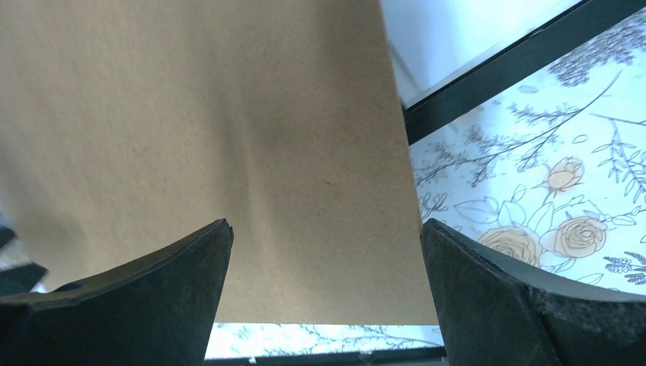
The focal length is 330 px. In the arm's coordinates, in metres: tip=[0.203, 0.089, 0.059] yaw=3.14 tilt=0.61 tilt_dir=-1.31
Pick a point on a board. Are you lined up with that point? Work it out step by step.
Board: pixel (228, 114)
Spot straight below the gripper: (335, 204)
Gap right in the picture: about -0.059 m
Gap up in the picture: about 0.047 m
Picture right, in the arm's axes = (cos(yaw), sin(yaw)) = (cos(3.14), sin(3.14)) = (-1.000, 0.002)
Picture up, in the arm's axes = (-sin(yaw), cos(yaw)) = (-0.002, -1.000)
Move = gap right * picture right + gap up * picture up = -0.059 * (-1.000, 0.002) + 0.047 * (-0.002, -1.000) = (0.059, -0.047) m
Target = tip + move = (0.203, 0.089) + (0.059, -0.047) = (0.262, 0.042) m
Distance to move = sqrt(0.059^2 + (-0.047)^2) = 0.075 m
Lined up (within 0.02 m)? 0.075 >= 0.02, so no
